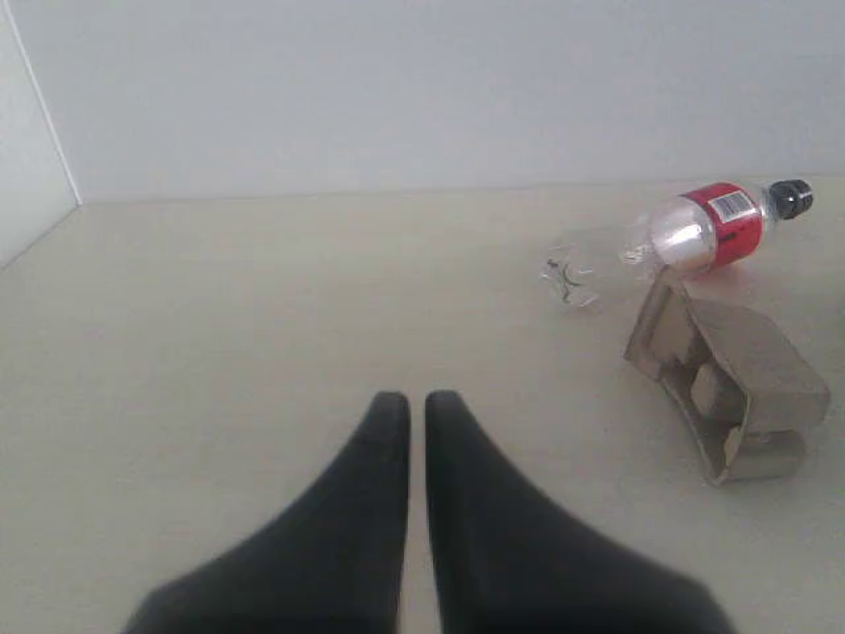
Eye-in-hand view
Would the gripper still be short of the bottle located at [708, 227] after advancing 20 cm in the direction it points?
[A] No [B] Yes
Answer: B
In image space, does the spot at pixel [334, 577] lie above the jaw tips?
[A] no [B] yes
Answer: A
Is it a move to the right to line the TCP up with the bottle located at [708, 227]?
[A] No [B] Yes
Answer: B
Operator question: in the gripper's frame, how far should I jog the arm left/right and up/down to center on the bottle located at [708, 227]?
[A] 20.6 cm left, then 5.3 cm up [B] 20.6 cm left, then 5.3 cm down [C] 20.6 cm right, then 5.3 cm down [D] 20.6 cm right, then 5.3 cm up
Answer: C
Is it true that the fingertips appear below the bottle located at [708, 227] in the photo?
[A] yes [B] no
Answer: A
